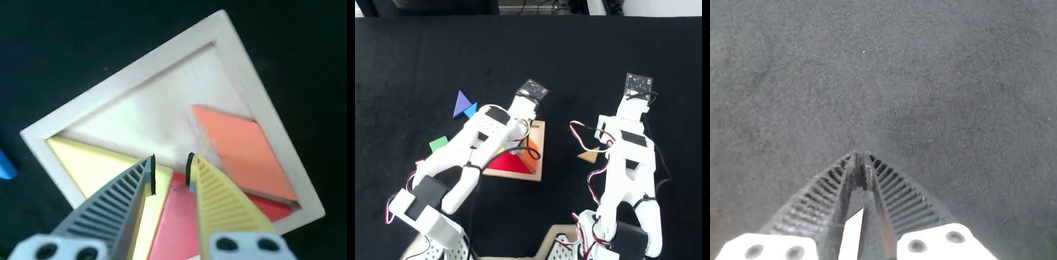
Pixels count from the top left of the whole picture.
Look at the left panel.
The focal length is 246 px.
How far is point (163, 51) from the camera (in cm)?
12.2
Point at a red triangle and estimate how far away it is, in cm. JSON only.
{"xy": [173, 227], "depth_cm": 13.9}
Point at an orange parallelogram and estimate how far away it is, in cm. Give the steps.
Position in the image: (239, 152)
Edge pixels: (224, 165), (267, 140)
Span in pixels = sqrt((267 - 224)**2 + (165 - 140)**2) = 50 px
Real span ~ 2.5 cm
Depth = focal length * real span / span in pixels = 246 * 2.5 / 50 = 12.3 cm
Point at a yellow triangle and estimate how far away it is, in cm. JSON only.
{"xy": [103, 167], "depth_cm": 13.5}
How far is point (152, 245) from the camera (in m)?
0.142
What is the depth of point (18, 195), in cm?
14.9
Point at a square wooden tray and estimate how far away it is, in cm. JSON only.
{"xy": [265, 114], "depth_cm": 12.7}
